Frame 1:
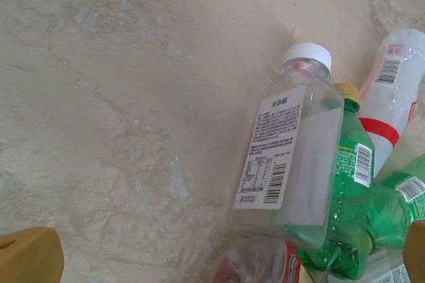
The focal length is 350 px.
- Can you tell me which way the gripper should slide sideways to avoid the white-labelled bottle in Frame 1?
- left
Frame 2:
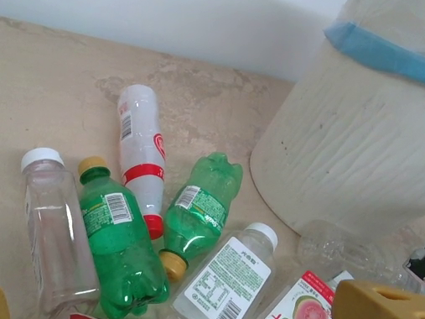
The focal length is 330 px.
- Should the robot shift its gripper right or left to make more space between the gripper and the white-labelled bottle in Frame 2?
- right
